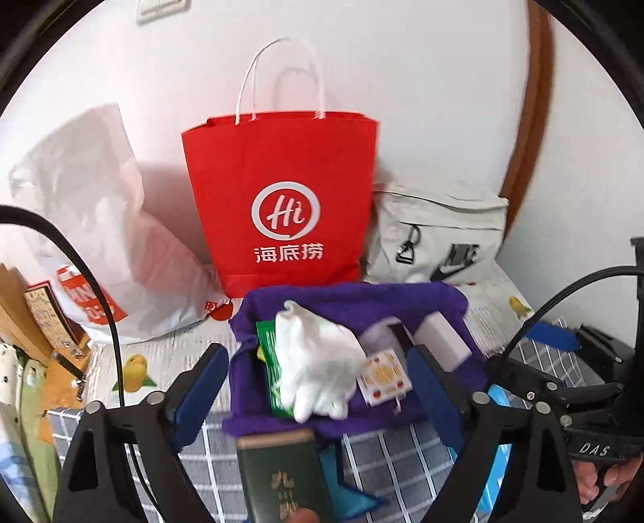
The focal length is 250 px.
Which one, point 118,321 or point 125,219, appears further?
point 118,321

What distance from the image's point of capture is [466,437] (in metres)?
0.06

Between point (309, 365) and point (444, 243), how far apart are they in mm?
301

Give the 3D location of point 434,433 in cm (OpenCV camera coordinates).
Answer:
(15.2, 20.1, 25.1)

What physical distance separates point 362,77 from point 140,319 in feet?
1.64

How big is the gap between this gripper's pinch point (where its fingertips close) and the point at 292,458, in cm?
14.4

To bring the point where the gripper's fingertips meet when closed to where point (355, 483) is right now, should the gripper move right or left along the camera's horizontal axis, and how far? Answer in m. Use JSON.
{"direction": "right", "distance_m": 0.043}

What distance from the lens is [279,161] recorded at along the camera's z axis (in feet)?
0.83

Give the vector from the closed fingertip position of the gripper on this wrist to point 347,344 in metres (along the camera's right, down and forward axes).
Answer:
(0.034, 0.038, 0.140)

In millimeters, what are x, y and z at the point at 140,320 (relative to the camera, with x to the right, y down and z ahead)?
(-235, 53, 263)

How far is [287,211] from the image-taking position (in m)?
0.30

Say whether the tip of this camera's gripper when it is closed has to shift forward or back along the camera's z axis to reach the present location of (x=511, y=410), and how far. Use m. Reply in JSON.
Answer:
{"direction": "back", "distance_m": 0.073}

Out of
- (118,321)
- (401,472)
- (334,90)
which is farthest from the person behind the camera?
(334,90)

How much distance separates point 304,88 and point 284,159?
0.18 metres

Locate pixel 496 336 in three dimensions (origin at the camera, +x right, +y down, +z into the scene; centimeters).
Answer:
(32.8, 10.5, 35.9)

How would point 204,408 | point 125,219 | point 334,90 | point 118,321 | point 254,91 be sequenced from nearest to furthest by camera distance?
point 204,408 → point 125,219 → point 118,321 → point 254,91 → point 334,90

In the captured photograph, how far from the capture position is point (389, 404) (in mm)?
272

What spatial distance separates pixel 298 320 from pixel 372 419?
0.452 ft

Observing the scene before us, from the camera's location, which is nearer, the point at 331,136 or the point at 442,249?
the point at 331,136

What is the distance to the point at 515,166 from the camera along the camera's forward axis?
1.493 ft

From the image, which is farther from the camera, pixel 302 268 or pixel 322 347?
pixel 302 268

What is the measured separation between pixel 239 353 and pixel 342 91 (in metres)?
0.42

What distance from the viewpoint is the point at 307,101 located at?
12.68 inches

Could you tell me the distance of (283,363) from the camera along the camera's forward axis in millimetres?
238

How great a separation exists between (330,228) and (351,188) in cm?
6.3

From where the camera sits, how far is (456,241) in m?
0.38

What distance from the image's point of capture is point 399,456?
233 mm
